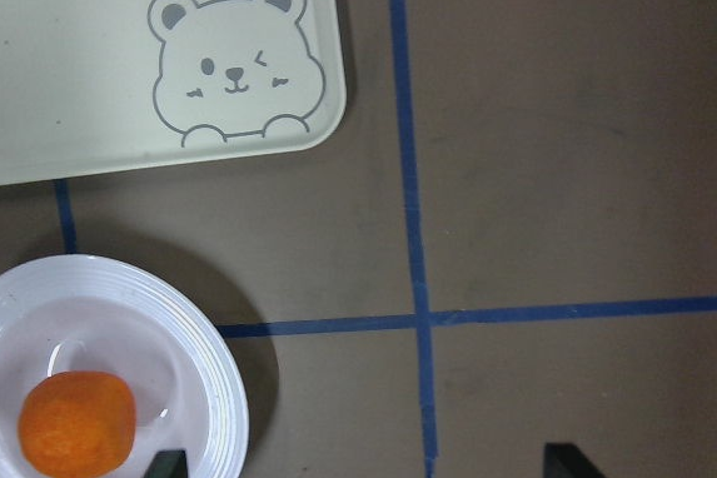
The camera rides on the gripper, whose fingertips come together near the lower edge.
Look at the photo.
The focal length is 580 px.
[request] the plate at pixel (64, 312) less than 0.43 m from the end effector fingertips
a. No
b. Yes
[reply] b.
